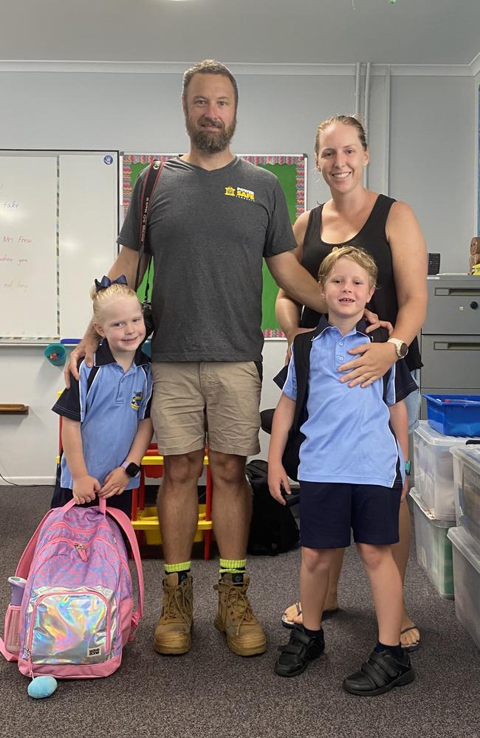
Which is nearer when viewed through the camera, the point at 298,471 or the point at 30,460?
the point at 298,471

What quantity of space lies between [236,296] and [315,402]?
0.39m

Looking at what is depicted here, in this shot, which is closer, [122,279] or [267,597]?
[122,279]

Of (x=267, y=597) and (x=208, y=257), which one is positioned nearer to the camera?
(x=208, y=257)

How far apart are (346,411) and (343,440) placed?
0.23ft

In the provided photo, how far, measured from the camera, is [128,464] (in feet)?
6.12

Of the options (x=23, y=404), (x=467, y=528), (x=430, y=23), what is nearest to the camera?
(x=467, y=528)

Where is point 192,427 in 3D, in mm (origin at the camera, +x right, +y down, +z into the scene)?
(-131, 162, 1874)

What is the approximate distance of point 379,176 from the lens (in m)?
4.11

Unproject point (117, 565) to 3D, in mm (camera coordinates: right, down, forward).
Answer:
(-318, 509, 1757)

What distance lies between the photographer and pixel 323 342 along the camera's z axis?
1.69 meters

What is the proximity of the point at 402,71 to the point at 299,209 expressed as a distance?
40.2 inches

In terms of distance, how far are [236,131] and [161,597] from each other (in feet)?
9.42

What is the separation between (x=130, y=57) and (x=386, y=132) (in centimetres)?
158

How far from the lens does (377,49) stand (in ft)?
12.6

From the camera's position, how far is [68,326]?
4.14 metres

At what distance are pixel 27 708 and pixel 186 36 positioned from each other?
133 inches

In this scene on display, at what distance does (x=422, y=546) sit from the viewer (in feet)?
8.58

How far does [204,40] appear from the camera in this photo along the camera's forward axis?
12.3 ft

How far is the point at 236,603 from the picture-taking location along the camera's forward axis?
1872 mm

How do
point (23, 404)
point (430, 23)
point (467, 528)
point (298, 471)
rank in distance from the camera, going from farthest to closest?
1. point (23, 404)
2. point (430, 23)
3. point (467, 528)
4. point (298, 471)

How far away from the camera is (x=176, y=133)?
408 cm

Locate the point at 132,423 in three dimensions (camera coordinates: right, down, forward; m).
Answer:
(-0.30, 0.15, 1.89)
